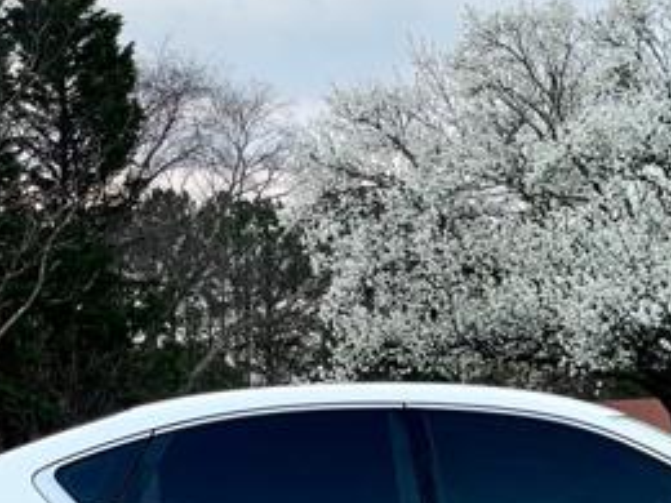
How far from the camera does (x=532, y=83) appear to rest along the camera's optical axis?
52.2m

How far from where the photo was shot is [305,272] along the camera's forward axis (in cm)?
5905

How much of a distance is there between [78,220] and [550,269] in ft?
37.5

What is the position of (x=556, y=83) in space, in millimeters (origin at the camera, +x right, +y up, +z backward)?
(5062, 3855, -52138)

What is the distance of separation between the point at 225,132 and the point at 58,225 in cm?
1027

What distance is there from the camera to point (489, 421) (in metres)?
7.33

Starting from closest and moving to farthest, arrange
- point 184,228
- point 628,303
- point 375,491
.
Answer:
point 375,491 < point 628,303 < point 184,228

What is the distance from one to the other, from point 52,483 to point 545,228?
41917 mm

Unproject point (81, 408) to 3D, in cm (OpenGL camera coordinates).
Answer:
(-619, -385, -5606)

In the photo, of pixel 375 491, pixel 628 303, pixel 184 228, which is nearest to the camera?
pixel 375 491

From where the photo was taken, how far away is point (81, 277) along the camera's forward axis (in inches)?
2087

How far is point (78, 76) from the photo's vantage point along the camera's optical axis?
2129 inches

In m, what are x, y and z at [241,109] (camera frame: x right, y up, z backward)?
(-2.36, 3.57, -57.70)

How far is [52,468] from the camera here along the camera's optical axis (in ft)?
24.3

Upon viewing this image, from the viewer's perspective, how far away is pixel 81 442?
7461 mm

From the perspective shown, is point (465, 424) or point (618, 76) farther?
point (618, 76)

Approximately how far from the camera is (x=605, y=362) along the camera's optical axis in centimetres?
4699

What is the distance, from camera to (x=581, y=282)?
153ft

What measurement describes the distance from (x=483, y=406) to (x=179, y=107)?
50.6 metres

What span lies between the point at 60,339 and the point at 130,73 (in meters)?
6.65

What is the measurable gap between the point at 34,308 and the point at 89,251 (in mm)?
1998

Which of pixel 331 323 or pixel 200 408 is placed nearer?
pixel 200 408
